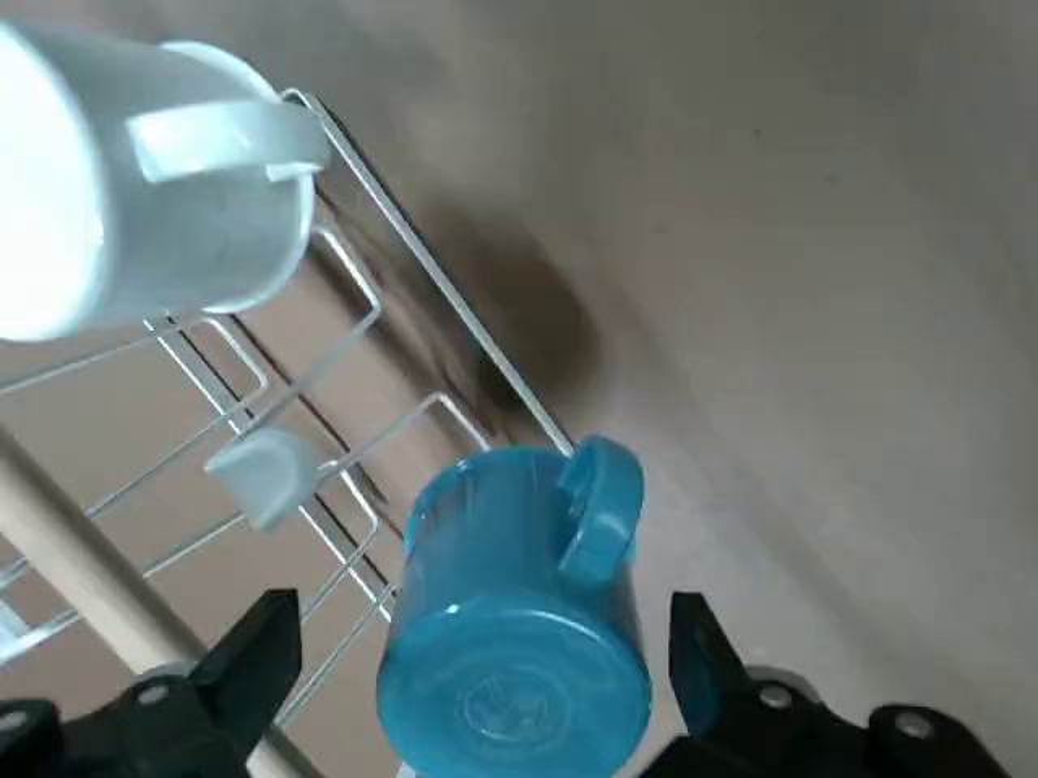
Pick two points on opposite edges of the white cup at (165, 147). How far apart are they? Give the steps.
Physical size ≈ 6.9 cm
Edge pixels: (165, 42), (165, 312)
Size in pixels = 312 - 42 = 270 px
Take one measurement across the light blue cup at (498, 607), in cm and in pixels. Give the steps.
Physical size ≈ 5.7 cm
Edge pixels: (396, 607), (631, 607)
Size in pixels = 631 - 396 = 235 px
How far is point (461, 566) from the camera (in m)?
0.15
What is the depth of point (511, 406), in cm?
29.6
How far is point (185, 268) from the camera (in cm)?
14.8
